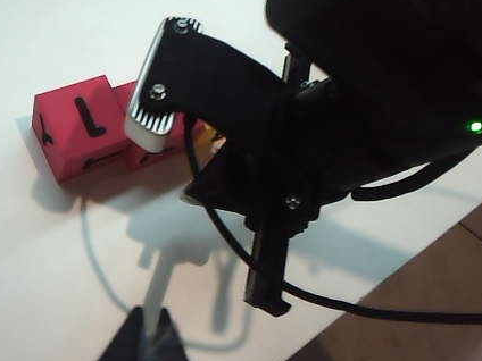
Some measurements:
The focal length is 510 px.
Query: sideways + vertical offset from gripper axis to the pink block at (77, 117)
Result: 6.9 centimeters left and 7.5 centimeters down
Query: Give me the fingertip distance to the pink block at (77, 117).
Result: 24.1 centimeters
